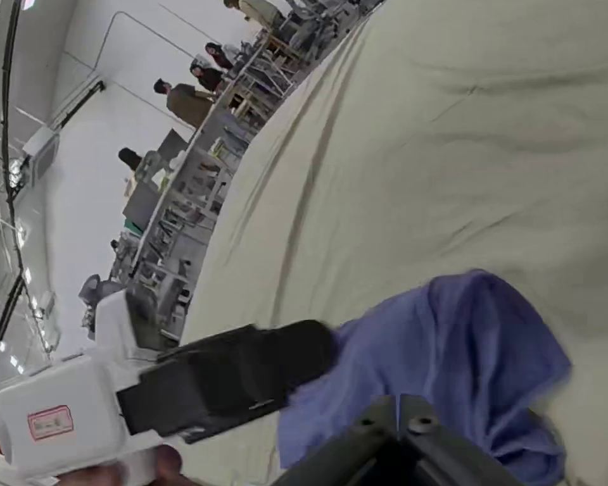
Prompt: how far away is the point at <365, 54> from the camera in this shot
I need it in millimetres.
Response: 884

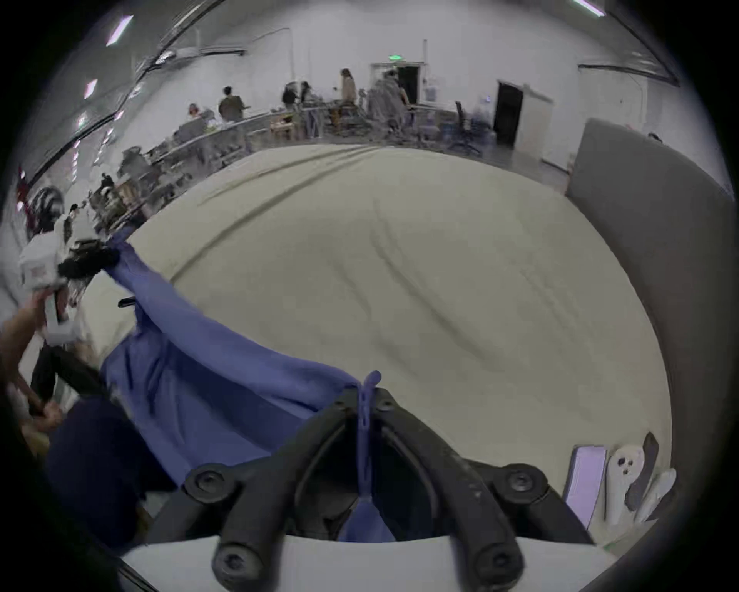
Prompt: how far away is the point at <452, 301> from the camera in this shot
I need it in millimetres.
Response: 315

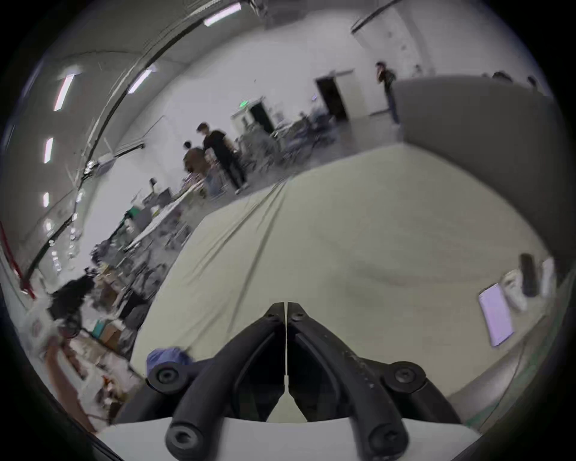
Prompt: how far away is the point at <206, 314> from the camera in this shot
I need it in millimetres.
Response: 594

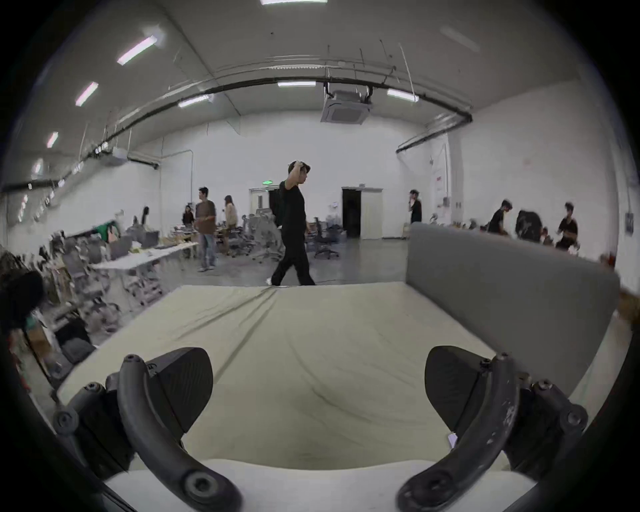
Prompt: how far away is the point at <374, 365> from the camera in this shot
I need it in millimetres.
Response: 643

